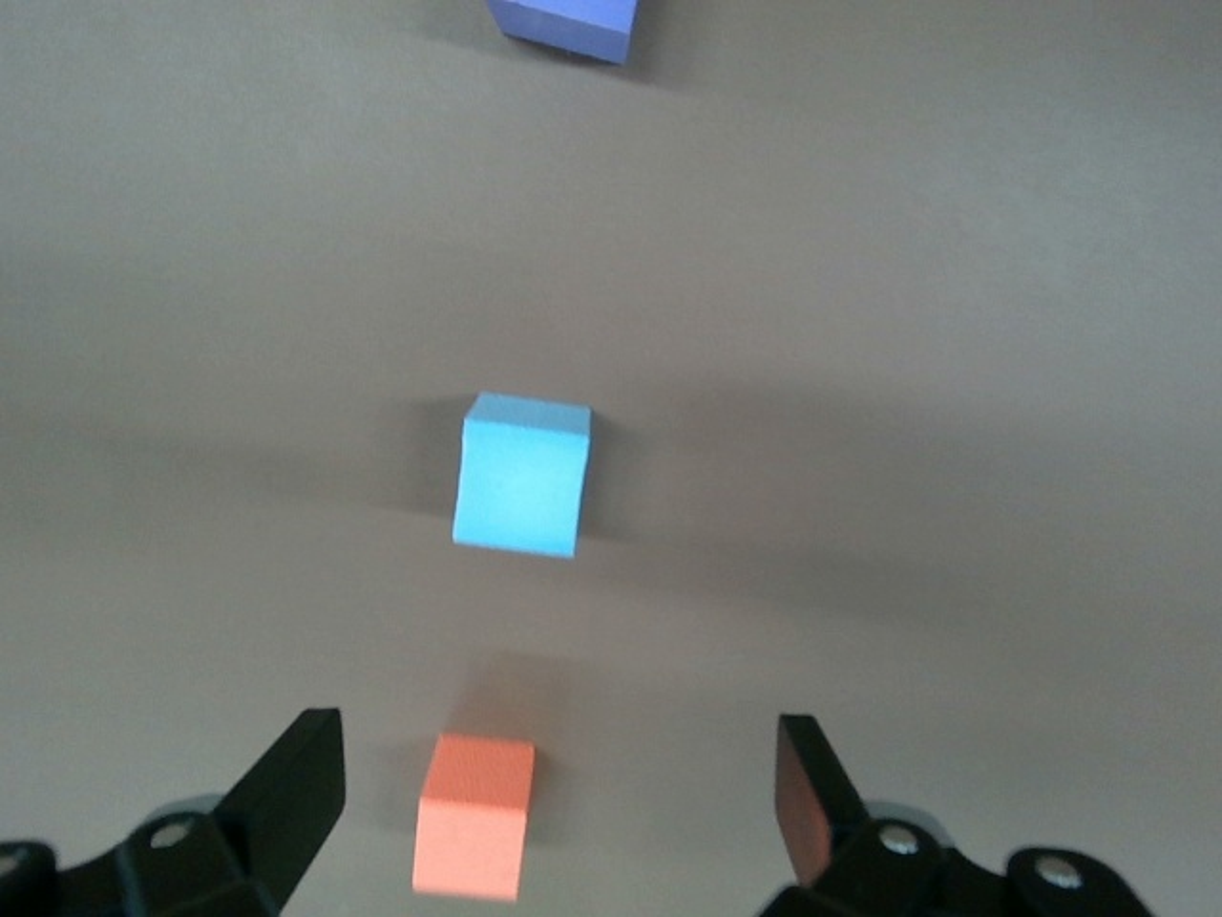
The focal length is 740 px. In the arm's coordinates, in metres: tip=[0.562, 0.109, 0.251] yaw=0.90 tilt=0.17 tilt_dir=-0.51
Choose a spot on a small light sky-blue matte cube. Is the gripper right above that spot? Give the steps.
Small light sky-blue matte cube: pixel (524, 444)
Where the gripper would land: (577, 473)
Gap right in the picture ≈ -0.024 m
Gap up in the picture ≈ 0.014 m
Picture right, in the arm's axes = (cos(yaw), sin(yaw)) = (cos(0.90), sin(0.90)) = (0.622, 0.783)
Picture up, in the arm's axes = (-sin(yaw), cos(yaw)) = (-0.783, 0.622)
Move = gap right * picture right + gap up * picture up = -0.024 * (0.622, 0.783) + 0.014 * (-0.783, 0.622) = (-0.026, -0.010) m
Target = tip + move = (0.562, 0.109) + (-0.026, -0.010) = (0.536, 0.099) m
Length of the move = sqrt((-0.026)^2 + (-0.010)^2) = 0.028 m
Lined up (within 0.02 m)? 0.028 >= 0.02, so no
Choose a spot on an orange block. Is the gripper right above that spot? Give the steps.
Orange block: pixel (478, 784)
Where the gripper would land: (577, 473)
Gap right in the picture ≈ -0.063 m
Gap up in the picture ≈ -0.198 m
Picture right, in the arm's axes = (cos(yaw), sin(yaw)) = (cos(0.90), sin(0.90)) = (0.622, 0.783)
Picture up, in the arm's axes = (-sin(yaw), cos(yaw)) = (-0.783, 0.622)
Move = gap right * picture right + gap up * picture up = -0.063 * (0.622, 0.783) + (-0.198) * (-0.783, 0.622) = (0.116, -0.172) m
Target = tip + move = (0.562, 0.109) + (0.116, -0.172) = (0.678, -0.063) m
Length of the move = sqrt(0.116^2 + (-0.172)^2) = 0.207 m
Lined up (within 0.02 m)? 0.207 >= 0.02, so no
